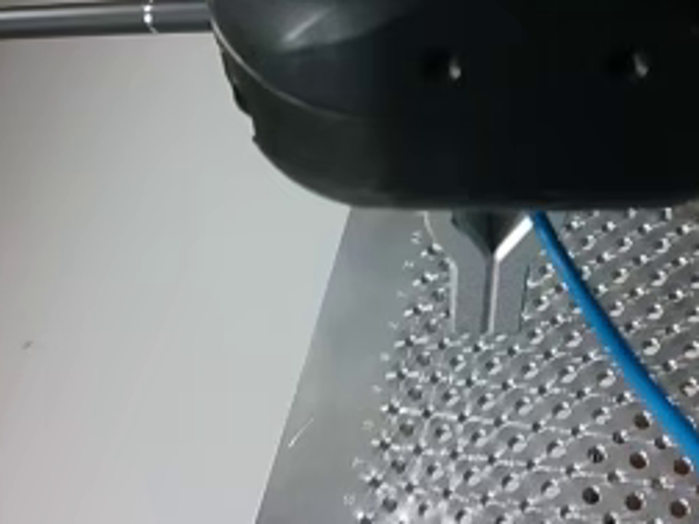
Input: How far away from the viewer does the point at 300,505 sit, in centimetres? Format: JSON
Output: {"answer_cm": 44.7}
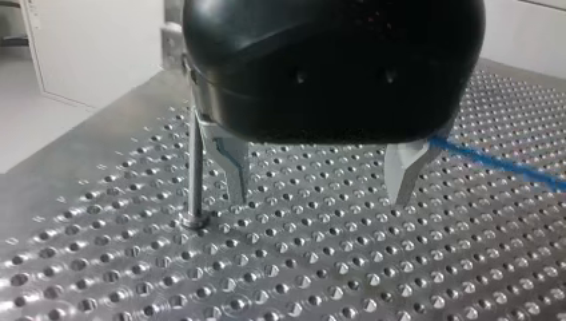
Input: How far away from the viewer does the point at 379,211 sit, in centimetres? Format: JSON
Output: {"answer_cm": 30.6}
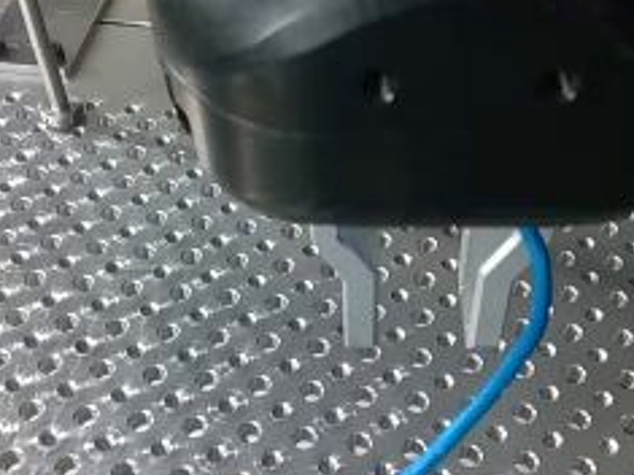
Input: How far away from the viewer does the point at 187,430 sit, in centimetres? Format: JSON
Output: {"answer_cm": 29.7}
